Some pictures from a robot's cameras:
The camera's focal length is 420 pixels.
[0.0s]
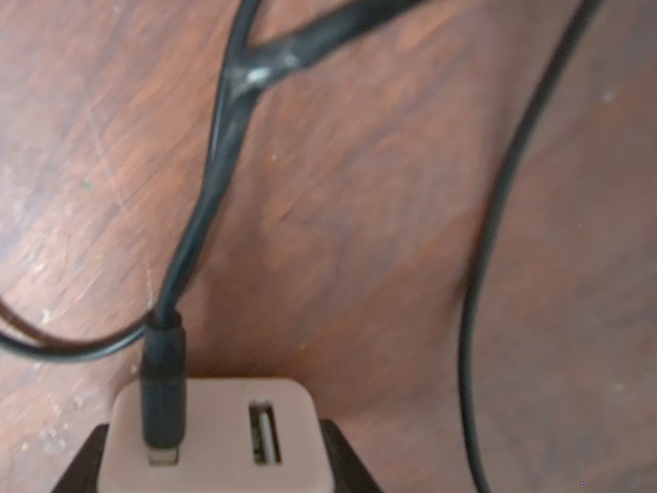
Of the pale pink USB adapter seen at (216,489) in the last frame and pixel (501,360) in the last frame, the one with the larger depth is pixel (501,360) in the last frame.
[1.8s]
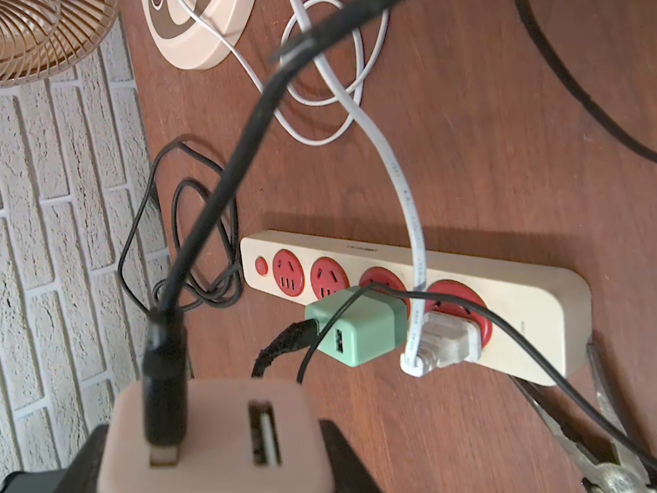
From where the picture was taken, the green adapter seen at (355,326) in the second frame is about 0.24 meters away.
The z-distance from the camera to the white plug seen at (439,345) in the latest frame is 0.23 meters.
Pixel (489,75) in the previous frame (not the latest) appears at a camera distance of 0.08 meters.
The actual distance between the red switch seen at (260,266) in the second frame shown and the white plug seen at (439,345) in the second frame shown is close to 0.17 meters.
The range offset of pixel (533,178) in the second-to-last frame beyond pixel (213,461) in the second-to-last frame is 0.02 meters.
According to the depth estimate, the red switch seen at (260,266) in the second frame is 0.36 meters from the camera.
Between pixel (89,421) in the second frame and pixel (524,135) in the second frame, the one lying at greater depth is pixel (89,421) in the second frame.
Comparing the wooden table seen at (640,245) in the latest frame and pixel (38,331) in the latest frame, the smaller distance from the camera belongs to the wooden table seen at (640,245) in the latest frame.
